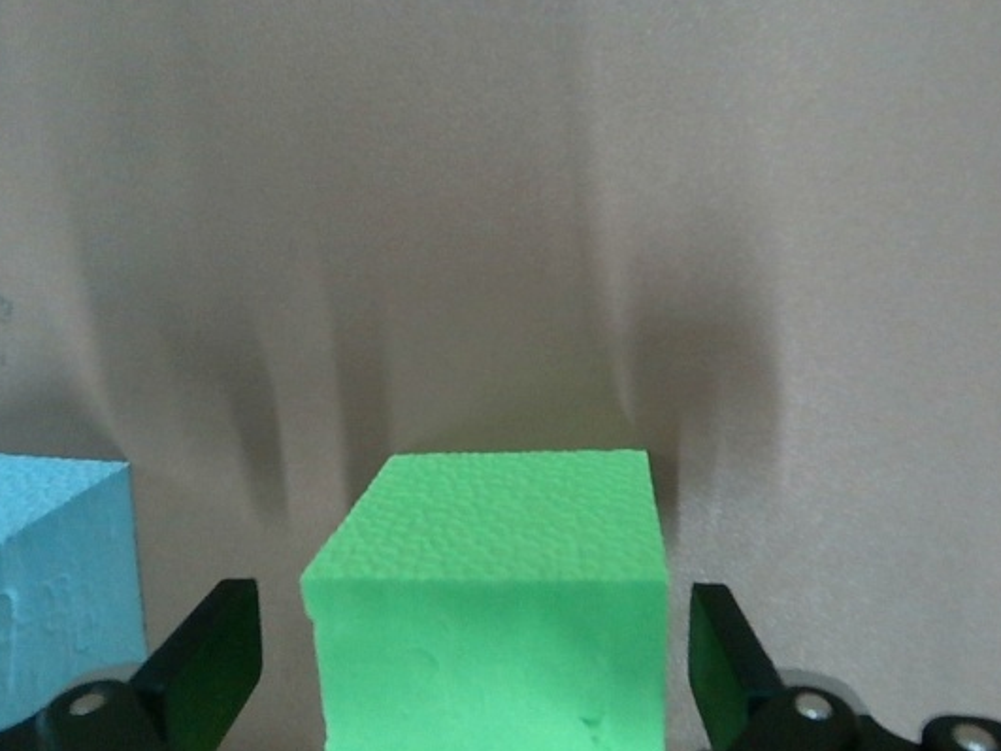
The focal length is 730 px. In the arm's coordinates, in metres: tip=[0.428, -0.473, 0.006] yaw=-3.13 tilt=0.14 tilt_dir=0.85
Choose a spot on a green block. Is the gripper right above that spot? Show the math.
Green block: at (485, 614)
Where the gripper would land: (474, 624)
Offset right in the image: about 0.009 m
Offset up in the image: about 0.031 m
Image right, in the arm's axes = (cos(yaw), sin(yaw)) = (cos(-3.13), sin(-3.13)) = (-1.000, -0.012)
Image up, in the arm's axes = (-sin(yaw), cos(yaw)) = (0.012, -1.000)
Move = offset right * image right + offset up * image up = 0.009 * (-1.000, -0.012) + 0.031 * (0.012, -1.000) = (-0.009, -0.031) m
New position = tip + move = (0.428, -0.473) + (-0.009, -0.031) = (0.419, -0.504) m
Length of the move = sqrt((-0.009)^2 + (-0.031)^2) = 0.032 m
Lined up (within 0.02 m)? 0.032 >= 0.02, so no
